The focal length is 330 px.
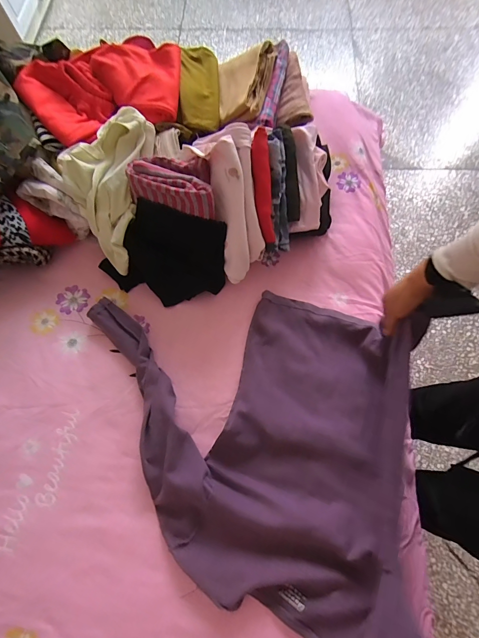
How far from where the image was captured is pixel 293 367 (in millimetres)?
665

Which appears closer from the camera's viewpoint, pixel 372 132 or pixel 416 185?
pixel 372 132

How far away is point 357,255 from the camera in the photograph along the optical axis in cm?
74.9

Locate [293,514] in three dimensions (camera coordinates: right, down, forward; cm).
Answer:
(9.0, 32.8, 55.5)

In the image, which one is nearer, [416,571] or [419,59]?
[416,571]

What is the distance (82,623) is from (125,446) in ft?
0.874

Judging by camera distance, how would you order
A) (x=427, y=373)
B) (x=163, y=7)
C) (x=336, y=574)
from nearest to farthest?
(x=336, y=574) → (x=427, y=373) → (x=163, y=7)

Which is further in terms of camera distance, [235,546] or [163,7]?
[163,7]

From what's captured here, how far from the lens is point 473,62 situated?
5.494 feet

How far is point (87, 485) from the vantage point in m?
0.594

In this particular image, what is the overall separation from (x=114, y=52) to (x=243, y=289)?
59.2 cm

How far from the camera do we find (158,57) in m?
0.744

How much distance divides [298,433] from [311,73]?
70.33 inches

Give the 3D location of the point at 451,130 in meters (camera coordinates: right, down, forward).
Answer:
(0.997, -0.884, 1.565)

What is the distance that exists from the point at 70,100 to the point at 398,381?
34.94 inches

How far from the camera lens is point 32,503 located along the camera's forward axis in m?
0.583

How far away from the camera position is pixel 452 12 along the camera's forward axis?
5.772 ft

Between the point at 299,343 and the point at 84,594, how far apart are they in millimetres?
564

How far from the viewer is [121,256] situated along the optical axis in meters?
0.669

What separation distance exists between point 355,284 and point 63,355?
2.081 feet

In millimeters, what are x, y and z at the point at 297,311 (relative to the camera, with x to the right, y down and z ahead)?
(122, -17, 701)

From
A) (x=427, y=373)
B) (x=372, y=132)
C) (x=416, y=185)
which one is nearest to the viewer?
(x=372, y=132)

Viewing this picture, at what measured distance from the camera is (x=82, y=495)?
587 millimetres
